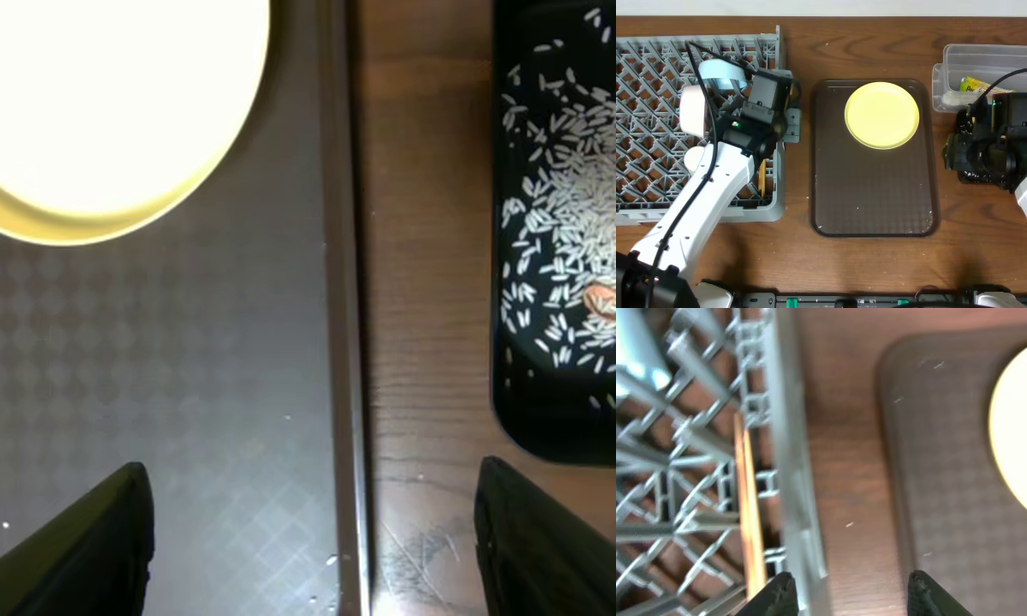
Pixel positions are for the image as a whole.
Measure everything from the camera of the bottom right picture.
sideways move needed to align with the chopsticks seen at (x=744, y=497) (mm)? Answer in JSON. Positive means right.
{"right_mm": -80}
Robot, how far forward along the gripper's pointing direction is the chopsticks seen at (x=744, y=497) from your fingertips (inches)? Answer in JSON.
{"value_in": 5.5}
